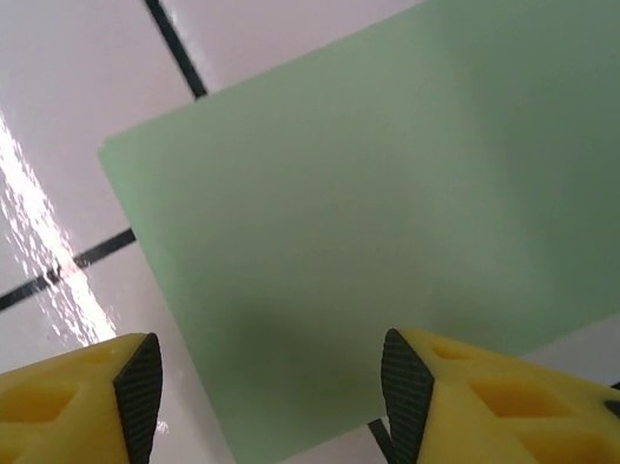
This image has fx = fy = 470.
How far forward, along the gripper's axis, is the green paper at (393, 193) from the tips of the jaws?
Something like 4.2 centimeters.
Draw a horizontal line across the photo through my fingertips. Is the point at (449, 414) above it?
No.
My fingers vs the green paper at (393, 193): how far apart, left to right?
Looks like 3.2 centimeters right.
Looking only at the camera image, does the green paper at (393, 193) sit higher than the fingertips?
Yes.
